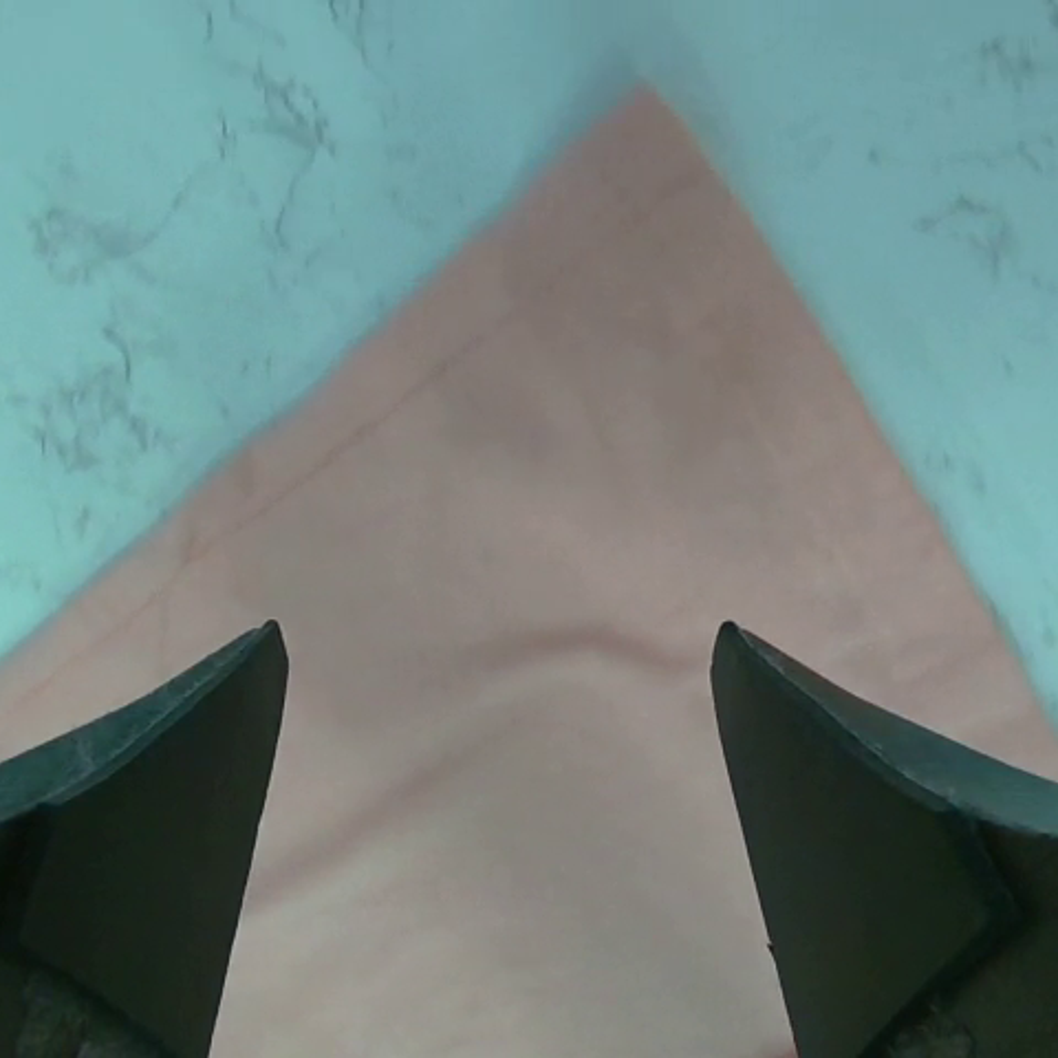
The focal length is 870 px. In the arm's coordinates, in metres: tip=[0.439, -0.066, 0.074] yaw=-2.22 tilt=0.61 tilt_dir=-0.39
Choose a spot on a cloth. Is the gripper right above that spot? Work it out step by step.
Cloth: pixel (602, 450)
Going straight down, the gripper lands at: (546, 539)
Offset right in the picture ≈ 0.013 m
Offset up in the picture ≈ 0.022 m
Picture right, in the arm's axes = (cos(yaw), sin(yaw)) = (cos(-2.22), sin(-2.22)) = (-0.605, -0.797)
Picture up, in the arm's axes = (-sin(yaw), cos(yaw)) = (0.797, -0.605)
Move = offset right × picture right + offset up × picture up = 0.013 × (-0.605, -0.797) + 0.022 × (0.797, -0.605) = (0.010, -0.024) m
New position = tip + move = (0.439, -0.066) + (0.010, -0.024) = (0.449, -0.090) m
Distance to move = √(0.010² + (-0.024)²) = 0.026 m
Lined up (within 0.02 m)? 0.026 ≥ 0.02, so no
